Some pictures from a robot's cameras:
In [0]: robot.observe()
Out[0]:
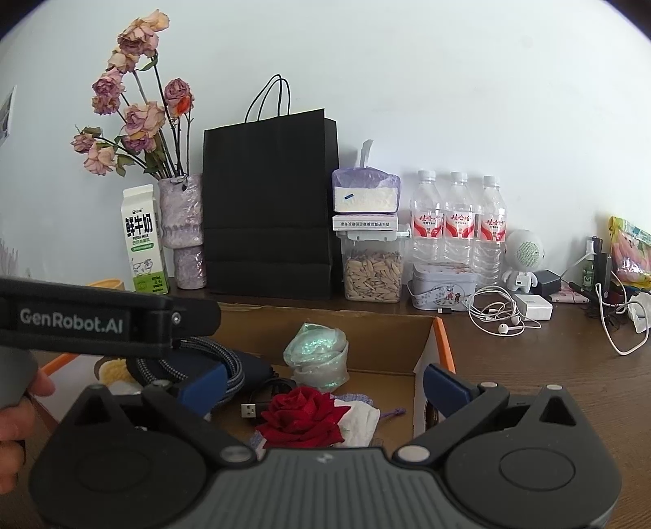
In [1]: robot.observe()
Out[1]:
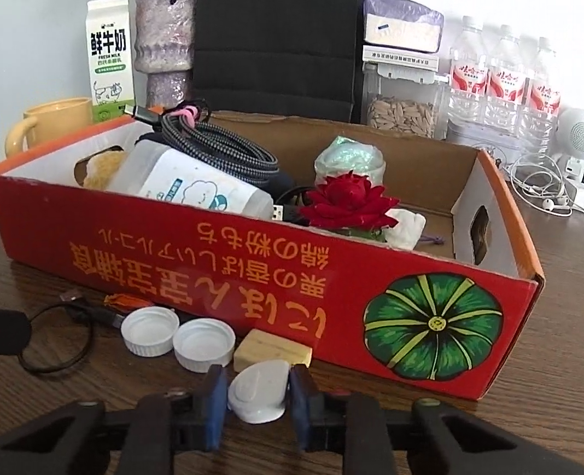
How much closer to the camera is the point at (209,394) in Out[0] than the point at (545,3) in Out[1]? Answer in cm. 37.9
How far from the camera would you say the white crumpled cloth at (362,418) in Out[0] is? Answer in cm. 20.6
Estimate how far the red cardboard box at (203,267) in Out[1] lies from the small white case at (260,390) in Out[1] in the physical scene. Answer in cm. 6.9
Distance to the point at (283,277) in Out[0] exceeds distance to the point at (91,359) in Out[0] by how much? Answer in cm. 30.4
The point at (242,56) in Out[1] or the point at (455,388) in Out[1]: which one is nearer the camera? point at (455,388) in Out[1]
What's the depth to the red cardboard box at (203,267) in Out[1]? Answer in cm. 18.7
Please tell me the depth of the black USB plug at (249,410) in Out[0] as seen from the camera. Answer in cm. 24.2
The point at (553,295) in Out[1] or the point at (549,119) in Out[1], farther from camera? point at (549,119) in Out[1]
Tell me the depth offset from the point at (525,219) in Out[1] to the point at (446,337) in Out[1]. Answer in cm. -23.7
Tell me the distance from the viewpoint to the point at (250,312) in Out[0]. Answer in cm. 33.0
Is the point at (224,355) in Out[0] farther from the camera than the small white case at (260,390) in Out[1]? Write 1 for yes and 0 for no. 1
